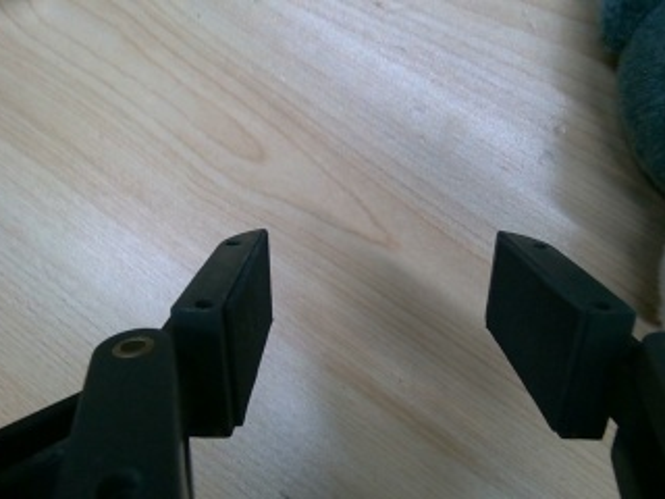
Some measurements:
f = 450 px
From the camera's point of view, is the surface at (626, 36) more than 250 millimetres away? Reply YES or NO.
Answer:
NO
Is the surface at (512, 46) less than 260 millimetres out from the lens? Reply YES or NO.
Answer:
YES
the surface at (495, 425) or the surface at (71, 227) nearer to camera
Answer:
the surface at (495, 425)
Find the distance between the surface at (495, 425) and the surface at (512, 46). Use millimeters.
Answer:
about 113 millimetres
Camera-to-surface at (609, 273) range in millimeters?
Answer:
about 127 millimetres
